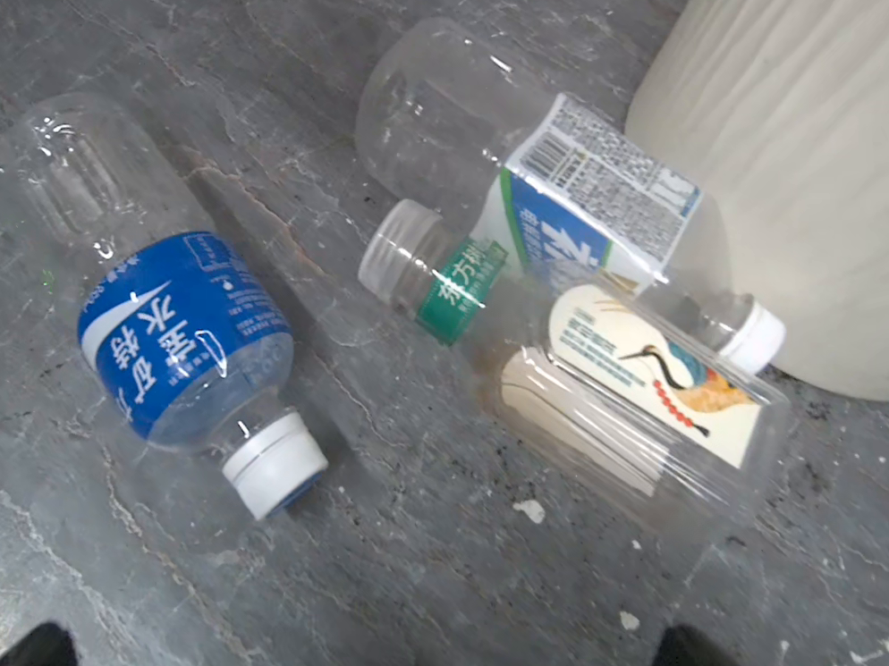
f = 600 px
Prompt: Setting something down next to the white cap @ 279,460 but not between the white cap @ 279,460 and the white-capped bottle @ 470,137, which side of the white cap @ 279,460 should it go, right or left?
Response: left

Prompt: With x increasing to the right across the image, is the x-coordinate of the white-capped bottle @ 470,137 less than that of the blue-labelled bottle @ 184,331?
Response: no

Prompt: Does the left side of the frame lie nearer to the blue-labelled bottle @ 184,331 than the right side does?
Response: yes

